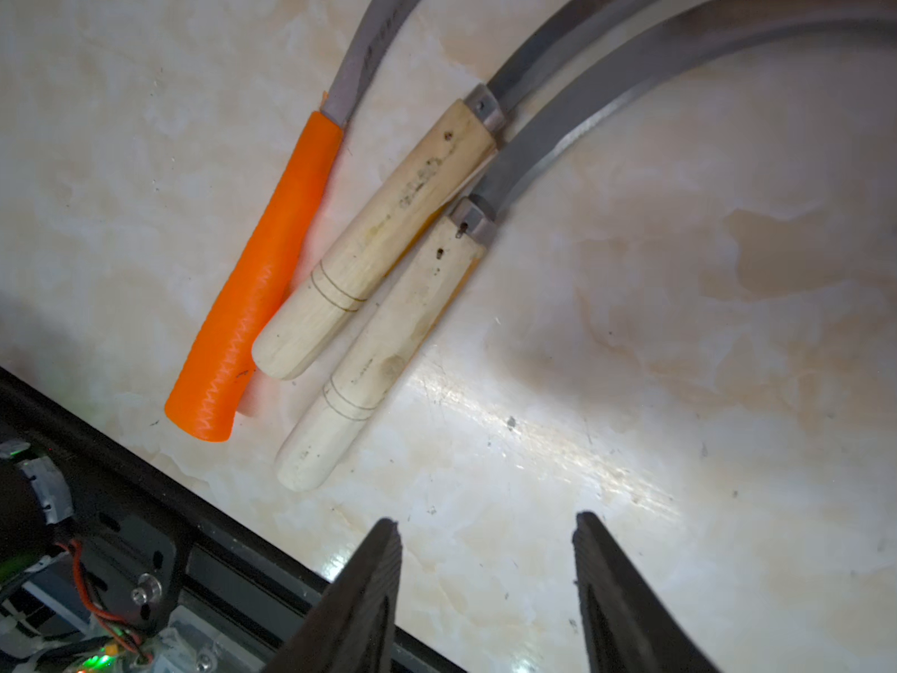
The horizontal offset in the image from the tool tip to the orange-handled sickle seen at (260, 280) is 10.1 centimetres left.
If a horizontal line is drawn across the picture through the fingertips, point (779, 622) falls below it.
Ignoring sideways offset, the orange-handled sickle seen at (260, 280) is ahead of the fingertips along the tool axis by 9.3 centimetres.
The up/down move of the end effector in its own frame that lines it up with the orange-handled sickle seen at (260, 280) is 3.1 centimetres up.
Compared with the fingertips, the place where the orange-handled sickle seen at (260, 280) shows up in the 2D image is higher.
